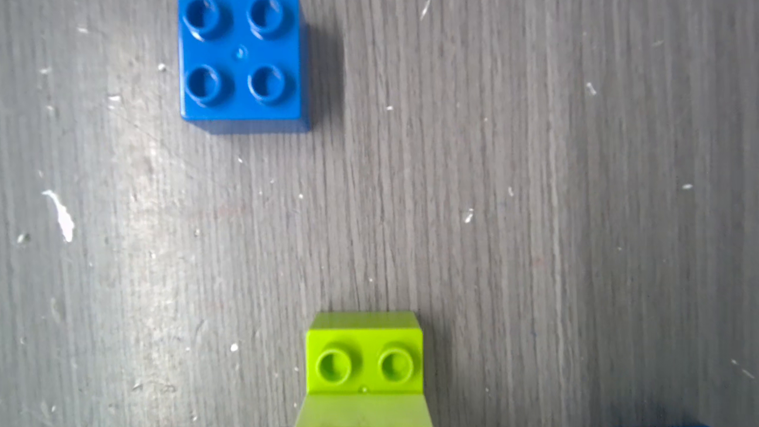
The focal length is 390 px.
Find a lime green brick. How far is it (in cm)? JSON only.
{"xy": [361, 348], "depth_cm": 10.4}
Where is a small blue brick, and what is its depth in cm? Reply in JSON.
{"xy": [244, 36], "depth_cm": 10.3}
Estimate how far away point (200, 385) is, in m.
0.12
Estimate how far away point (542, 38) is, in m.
0.12
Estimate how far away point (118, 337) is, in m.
0.12
